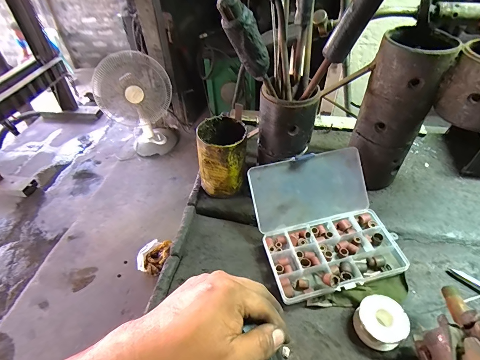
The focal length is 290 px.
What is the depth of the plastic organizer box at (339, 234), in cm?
40.4
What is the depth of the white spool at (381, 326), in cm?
34.0
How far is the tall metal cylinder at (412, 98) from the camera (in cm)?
44.1
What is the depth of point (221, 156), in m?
0.429
